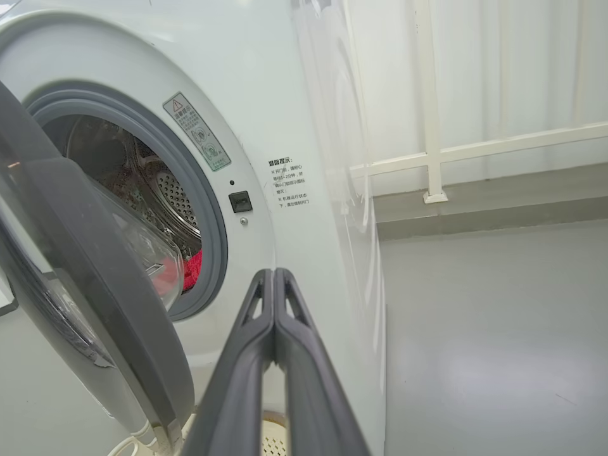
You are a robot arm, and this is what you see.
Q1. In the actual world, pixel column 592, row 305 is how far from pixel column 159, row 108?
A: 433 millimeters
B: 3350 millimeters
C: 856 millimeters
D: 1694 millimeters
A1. C: 856 millimeters

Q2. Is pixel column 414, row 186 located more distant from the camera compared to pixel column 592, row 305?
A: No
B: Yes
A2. B: Yes

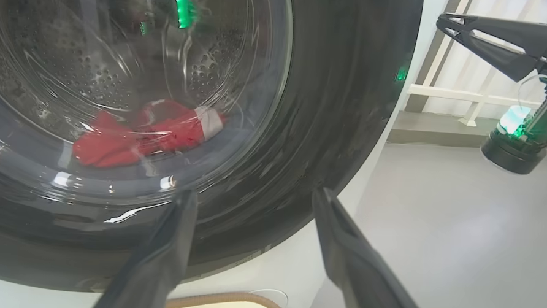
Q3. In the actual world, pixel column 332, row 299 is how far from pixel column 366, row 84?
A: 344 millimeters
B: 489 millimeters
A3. B: 489 millimeters

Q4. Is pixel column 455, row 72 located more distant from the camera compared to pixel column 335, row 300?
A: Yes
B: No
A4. A: Yes

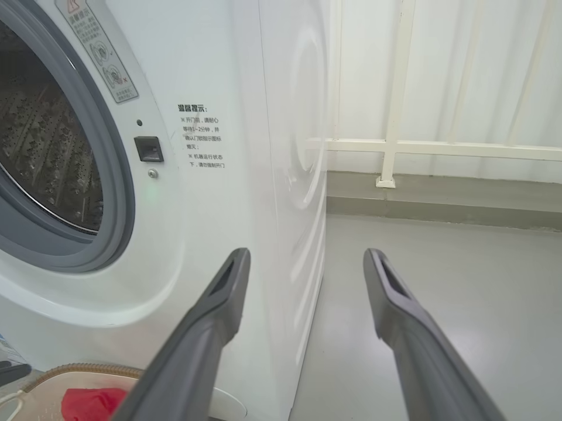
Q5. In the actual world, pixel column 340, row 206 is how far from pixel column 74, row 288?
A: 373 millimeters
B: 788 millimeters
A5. B: 788 millimeters

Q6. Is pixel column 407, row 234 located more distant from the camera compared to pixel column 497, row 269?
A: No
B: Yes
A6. B: Yes

